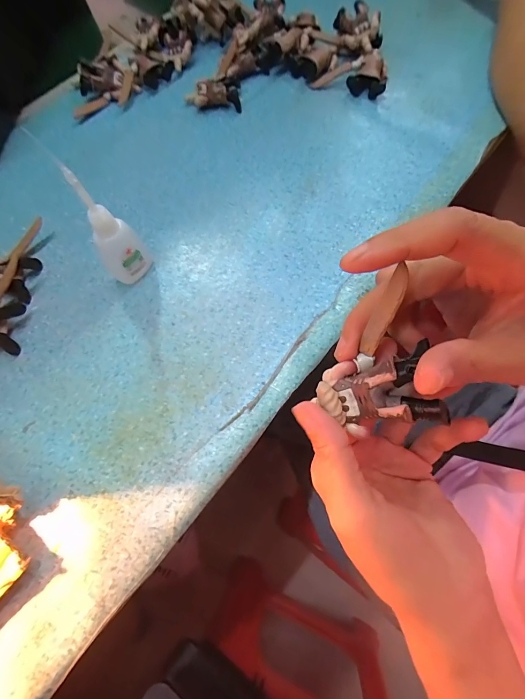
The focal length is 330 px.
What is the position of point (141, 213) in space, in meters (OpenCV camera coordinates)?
(-0.111, -0.125, 0.307)

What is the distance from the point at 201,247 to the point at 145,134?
0.16m

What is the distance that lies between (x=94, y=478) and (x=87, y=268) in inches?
6.73

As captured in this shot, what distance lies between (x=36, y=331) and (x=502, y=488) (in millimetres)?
443

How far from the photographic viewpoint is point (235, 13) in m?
0.39

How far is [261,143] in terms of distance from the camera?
1.089 ft

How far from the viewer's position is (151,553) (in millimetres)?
201

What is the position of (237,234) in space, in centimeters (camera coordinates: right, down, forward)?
(-2.2, -10.1, 29.3)

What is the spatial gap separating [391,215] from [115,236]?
8.91 inches

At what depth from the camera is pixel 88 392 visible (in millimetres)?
243

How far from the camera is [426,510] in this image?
0.17 metres

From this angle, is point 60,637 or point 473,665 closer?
point 473,665

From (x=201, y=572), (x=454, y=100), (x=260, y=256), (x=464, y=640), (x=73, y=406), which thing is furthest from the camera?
(x=201, y=572)

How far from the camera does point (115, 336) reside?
10.22 inches

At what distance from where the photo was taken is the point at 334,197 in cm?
30.0

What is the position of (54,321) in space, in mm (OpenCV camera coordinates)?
(-166, -22, 267)

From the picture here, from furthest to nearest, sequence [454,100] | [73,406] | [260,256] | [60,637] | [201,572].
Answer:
[201,572], [454,100], [260,256], [73,406], [60,637]

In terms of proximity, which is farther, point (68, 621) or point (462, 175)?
point (462, 175)

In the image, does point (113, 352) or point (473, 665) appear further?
point (113, 352)

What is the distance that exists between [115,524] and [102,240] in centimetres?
19.0

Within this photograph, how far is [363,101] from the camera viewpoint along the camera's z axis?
34.9 cm

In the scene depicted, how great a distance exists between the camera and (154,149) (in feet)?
1.10

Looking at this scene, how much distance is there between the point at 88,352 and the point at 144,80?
1.034 ft
